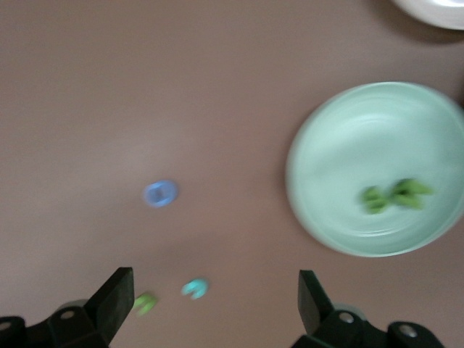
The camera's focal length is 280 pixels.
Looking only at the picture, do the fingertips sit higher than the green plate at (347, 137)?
No.
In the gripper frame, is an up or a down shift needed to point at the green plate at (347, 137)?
In the gripper frame, pointing straight at the green plate at (347, 137) requires the gripper to move up.
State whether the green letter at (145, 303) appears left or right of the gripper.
Looks like left.
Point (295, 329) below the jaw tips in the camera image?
Yes.
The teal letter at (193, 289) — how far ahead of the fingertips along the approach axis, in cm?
Estimated 19.0 cm.
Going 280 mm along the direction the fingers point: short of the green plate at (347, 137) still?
no
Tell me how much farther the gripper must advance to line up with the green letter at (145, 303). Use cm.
Roughly 19.6 cm ahead of the tips.
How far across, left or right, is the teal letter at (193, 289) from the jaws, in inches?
Maybe 1.7 in left.
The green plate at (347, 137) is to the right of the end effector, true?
yes
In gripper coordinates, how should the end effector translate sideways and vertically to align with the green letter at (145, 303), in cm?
Move the gripper 10.8 cm left and 12.3 cm down.
